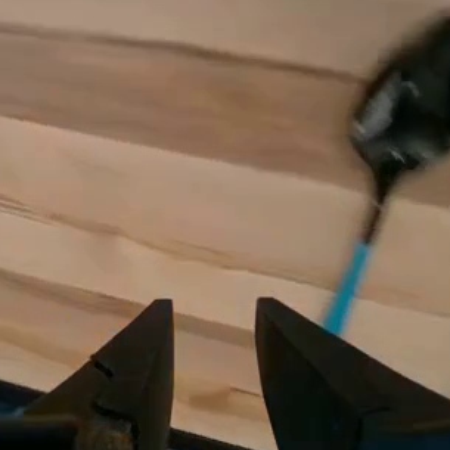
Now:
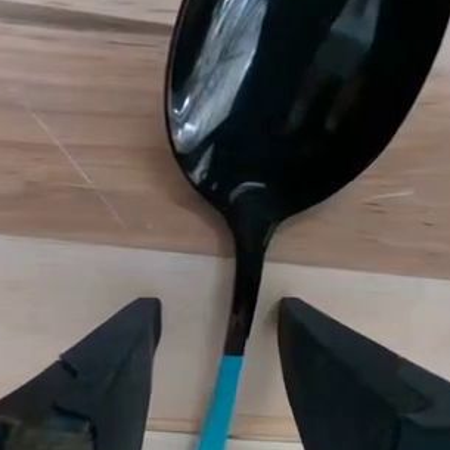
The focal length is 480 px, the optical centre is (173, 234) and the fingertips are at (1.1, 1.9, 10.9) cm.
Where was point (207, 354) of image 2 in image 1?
[351, 243]
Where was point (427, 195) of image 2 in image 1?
out of view
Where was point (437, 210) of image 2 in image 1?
out of view
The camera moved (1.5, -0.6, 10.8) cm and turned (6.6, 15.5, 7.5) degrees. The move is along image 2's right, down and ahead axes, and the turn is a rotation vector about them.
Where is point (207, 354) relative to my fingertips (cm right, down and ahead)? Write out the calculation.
Same point in image 1: (351, 243)
Lens distortion: small
With the camera's turn undone = (351, 243) rotated by (-6.6, -15.5, -7.5) degrees = (218, 283)
Parallax in y = 283 - 354 = -71 px
Pixels from centre = 283 - 234 = 49 px
Depth = (focal length * move down - pixels from centre * move ahead) / parallax = (480 * (-0.6) - 49 * 10.8) / (-71) = (-288 - 529.2) / (-71) = -817.2 / (-71) = 11.5 cm
Right of the camera = (x - centre x) * depth / focal length = (207 - 173) * 11.5 / 480 = 0.8 cm
Down from the camera = (y - centre y) * depth / focal length = (354 - 234) * 11.5 / 480 = 2.9 cm
From the fingertips = (right, down, depth) - fingertips = (0.8, 2.9, 11.5) - (1.1, 1.9, 10.9) = (-0.3, 1.0, 0.6) cm
Between the fingers? maybe
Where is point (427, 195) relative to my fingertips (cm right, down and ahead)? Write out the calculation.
Same point in image 1: out of view, so can't triangulate
Depth ≈ 9.2 cm
Right of the camera = (x - centre x) * depth / focal length = (427 - 173) * 9.2 / 480 = 4.9 cm
Down from the camera = (y - centre y) * depth / focal length = (195 - 234) * 9.2 / 480 = -0.7 cm
From the fingertips = (right, down, depth) - fingertips = (4.9, -0.7, 9.2) - (1.1, 1.9, 10.9) = (3.8, -2.6, -1.7) cm
Between the fingers? no
